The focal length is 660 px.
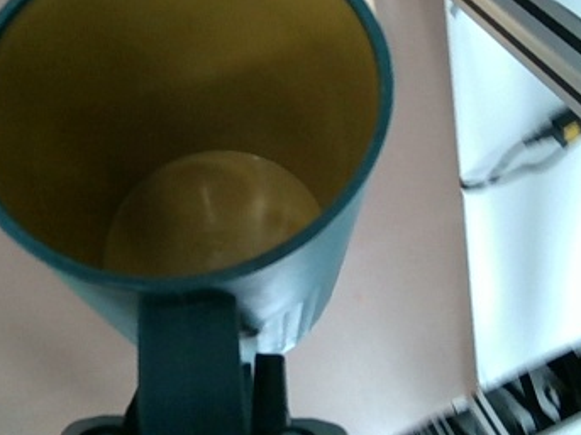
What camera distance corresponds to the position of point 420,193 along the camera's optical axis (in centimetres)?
95.2

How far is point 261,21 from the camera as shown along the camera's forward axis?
0.153 meters

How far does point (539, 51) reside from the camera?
1.651 feet

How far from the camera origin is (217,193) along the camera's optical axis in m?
0.205

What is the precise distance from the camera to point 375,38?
0.124m

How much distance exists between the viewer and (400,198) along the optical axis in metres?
0.941

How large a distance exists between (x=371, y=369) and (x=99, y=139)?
1.186 metres

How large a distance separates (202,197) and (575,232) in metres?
1.151

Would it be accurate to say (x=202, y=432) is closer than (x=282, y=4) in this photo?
Yes

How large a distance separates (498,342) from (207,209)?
4.433 ft

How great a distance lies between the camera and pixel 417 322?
1.233 m

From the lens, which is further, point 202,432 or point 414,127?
point 414,127

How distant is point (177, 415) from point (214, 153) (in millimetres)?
112

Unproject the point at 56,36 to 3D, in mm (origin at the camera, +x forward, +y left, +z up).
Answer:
(140, 52, 40)

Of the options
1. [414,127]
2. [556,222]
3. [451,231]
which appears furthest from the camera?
[556,222]

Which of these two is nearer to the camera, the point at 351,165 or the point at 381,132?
the point at 381,132

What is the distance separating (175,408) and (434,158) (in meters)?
0.831

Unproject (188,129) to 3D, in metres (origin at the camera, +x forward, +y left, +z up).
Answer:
(0.195, 0.031, 0.027)

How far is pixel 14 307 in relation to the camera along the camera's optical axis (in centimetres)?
80.2

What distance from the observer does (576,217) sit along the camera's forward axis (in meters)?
1.181

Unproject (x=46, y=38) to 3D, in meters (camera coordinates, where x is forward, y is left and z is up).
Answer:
(0.138, 0.053, 0.039)

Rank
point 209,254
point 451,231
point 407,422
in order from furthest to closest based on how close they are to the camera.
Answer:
point 407,422 > point 451,231 > point 209,254

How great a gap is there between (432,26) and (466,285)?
597mm
